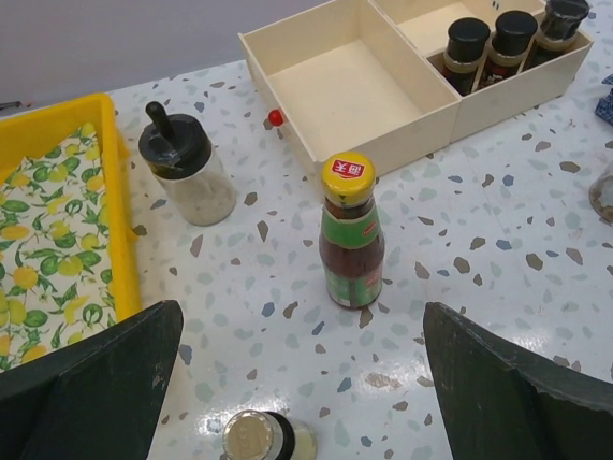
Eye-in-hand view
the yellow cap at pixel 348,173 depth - 24.9 centimetres
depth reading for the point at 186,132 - 39.3 centimetres
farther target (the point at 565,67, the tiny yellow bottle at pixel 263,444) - the point at 565,67
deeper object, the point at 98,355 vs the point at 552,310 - the point at 552,310
